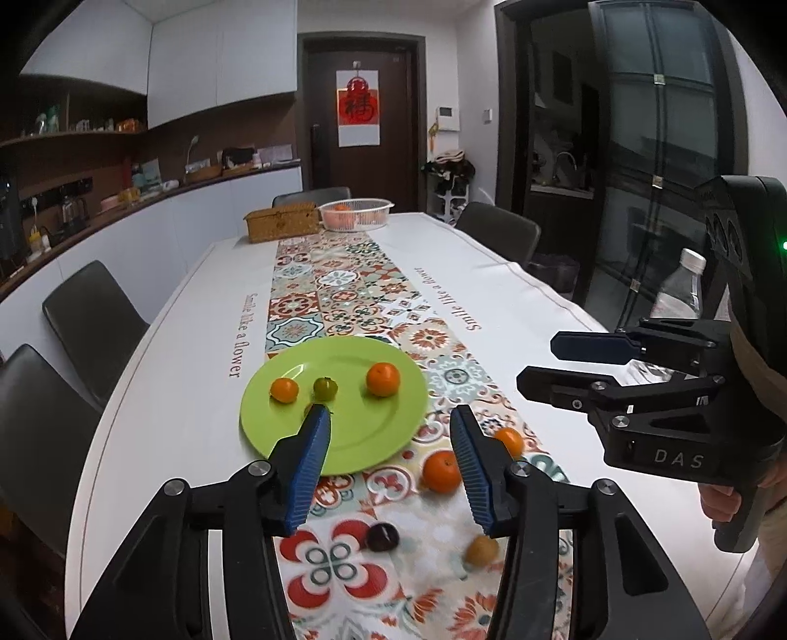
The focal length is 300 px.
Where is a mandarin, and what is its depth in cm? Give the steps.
Pixel: (382, 379)
Endpoints: (383, 362), (383, 398)
Size in pixels = 398 - 362 = 36 px
Actual size ≈ 4.0 cm
Depth = focal length * actual size / size in pixels = 300 * 4.0 / 36 = 33.3 cm
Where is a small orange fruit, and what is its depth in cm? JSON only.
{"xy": [284, 389], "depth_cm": 33.2}
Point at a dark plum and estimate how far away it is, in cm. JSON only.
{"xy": [382, 537], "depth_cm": 20.0}
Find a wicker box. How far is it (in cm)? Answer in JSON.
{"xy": [283, 224], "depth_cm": 93.5}
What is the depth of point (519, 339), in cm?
45.1
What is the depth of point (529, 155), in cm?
159.7
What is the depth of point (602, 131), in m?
0.923
